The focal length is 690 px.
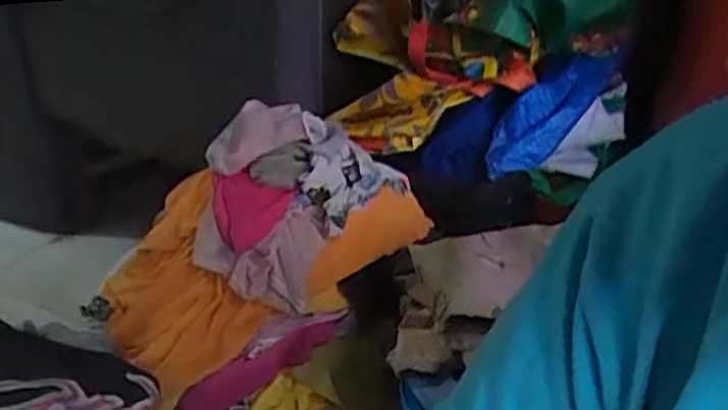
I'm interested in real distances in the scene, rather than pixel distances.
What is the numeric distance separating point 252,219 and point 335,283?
0.139m

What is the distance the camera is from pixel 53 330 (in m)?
0.811

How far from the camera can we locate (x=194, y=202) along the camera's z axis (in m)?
1.008

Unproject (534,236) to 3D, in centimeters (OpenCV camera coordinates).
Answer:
(21.9, 4.0, 88.7)

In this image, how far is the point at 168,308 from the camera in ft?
2.941

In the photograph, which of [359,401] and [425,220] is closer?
[359,401]

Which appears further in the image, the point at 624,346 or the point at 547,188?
the point at 547,188

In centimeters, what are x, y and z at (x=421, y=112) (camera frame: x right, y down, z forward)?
(8.9, -14.3, 107.1)

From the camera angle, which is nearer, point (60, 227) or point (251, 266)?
point (251, 266)

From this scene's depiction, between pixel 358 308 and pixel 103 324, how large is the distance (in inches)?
13.39

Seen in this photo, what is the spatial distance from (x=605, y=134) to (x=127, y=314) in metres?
0.821

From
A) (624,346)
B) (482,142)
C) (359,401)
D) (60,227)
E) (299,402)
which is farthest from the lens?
(60,227)

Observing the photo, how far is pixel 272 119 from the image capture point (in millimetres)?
983

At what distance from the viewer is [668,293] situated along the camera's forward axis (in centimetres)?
23.7

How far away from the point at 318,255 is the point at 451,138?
32.6cm

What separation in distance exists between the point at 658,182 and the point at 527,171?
0.929 m

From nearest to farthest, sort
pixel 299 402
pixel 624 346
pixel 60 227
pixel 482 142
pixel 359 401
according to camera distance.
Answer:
1. pixel 624 346
2. pixel 299 402
3. pixel 359 401
4. pixel 482 142
5. pixel 60 227

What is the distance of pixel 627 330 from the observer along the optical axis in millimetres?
247

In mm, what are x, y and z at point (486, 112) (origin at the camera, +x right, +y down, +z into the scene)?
(196, -147, 1103)

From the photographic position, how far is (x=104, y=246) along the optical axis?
67.32 inches

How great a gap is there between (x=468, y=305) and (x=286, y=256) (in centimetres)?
27.6

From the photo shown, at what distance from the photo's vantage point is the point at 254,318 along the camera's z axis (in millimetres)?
923

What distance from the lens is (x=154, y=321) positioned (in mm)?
895
